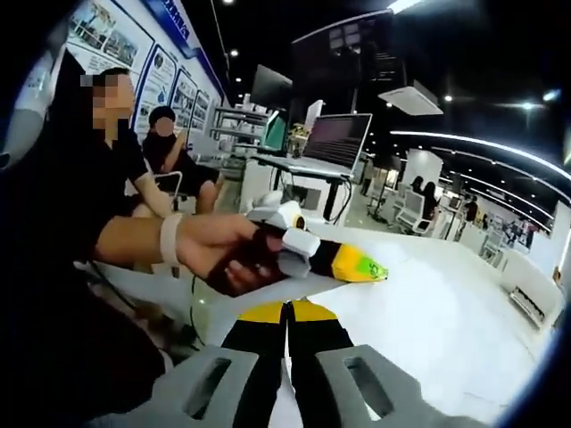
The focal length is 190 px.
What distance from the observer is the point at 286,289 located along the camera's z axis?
23.3 centimetres

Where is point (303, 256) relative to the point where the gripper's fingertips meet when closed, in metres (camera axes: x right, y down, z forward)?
(0.005, -0.018, 0.047)

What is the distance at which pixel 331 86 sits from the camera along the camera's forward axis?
0.65m

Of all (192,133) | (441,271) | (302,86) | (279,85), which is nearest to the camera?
(441,271)

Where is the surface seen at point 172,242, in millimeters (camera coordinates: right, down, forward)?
(-129, 30, 186)

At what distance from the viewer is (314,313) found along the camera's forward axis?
9.0cm

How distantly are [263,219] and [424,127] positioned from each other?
5.29m

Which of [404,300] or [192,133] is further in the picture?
[192,133]

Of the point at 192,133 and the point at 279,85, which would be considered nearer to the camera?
the point at 279,85

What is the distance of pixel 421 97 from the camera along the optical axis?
6.379 feet

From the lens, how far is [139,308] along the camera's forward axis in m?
0.22

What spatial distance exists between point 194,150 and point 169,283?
3527 millimetres

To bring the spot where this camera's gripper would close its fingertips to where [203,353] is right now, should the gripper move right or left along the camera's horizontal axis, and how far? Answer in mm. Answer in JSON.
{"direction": "left", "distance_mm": 42}

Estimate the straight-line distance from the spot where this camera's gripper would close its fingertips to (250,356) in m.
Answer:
0.08

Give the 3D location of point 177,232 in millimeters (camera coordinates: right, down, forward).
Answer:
(-124, 18, 191)

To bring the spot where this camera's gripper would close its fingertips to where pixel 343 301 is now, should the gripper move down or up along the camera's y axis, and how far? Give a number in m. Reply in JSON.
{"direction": "down", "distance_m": 0.060}

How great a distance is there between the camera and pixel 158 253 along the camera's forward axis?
0.621 ft

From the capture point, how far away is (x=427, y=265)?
391 mm

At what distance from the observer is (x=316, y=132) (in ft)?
2.66

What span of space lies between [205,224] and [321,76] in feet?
2.69

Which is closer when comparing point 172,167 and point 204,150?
point 172,167

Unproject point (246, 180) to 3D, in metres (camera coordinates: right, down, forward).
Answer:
(-0.384, -0.354, 1.798)

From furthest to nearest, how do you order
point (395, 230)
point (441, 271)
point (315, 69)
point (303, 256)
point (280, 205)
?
point (395, 230)
point (315, 69)
point (441, 271)
point (280, 205)
point (303, 256)

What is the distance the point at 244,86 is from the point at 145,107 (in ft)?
12.41

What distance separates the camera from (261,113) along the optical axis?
434.7 centimetres

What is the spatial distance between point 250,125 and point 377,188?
369.3cm

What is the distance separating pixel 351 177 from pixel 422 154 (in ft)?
19.64
